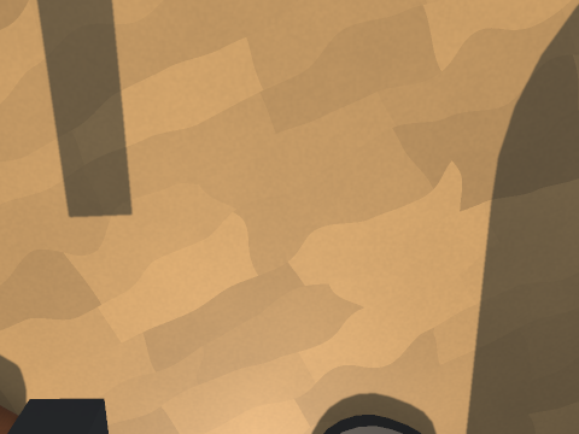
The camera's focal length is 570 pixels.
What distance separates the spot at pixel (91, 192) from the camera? Around 9.5 cm.
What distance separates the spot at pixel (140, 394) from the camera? Around 10.8 cm.
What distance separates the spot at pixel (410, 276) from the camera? Around 10.2 cm.
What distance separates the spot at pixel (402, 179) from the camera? Around 9.6 cm.
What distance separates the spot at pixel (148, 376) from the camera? Around 10.7 cm.
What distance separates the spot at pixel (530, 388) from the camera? Around 11.1 cm.
